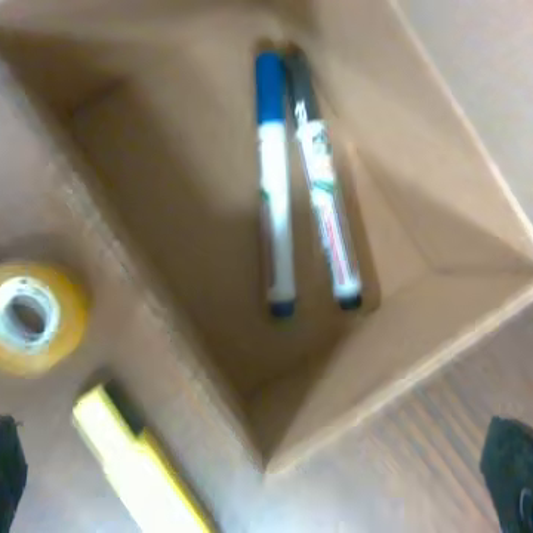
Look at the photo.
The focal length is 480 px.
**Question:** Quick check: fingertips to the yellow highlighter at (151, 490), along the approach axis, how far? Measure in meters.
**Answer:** Approx. 0.111 meters.

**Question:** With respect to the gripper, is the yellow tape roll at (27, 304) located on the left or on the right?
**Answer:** It's left for the yellow tape roll at (27, 304).

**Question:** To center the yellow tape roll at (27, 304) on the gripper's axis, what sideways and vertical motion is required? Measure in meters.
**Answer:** Aligning the claw with the yellow tape roll at (27, 304) in the gripper's frame takes 0.128 meters left and 0.058 meters down.

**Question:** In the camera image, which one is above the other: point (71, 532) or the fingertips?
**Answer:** In the camera image, the fingertips are above point (71, 532).

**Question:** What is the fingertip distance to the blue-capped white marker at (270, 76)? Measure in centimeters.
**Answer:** Roughly 22.0 centimeters.

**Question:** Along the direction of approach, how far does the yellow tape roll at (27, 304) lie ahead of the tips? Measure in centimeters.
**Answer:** 15.8 centimeters or so.

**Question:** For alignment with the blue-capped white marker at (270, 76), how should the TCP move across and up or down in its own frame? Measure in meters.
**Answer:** The gripper should go 0.005 meters right and 0.056 meters up.

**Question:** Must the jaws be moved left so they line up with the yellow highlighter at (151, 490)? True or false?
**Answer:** True.

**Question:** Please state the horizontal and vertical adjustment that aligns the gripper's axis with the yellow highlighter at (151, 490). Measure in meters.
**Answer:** In the end effector's frame, pointing the fingers straight at the yellow highlighter at (151, 490) calls for a shift of 0.057 meters left and 0.145 meters down.

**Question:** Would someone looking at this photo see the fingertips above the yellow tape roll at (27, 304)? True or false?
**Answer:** False.

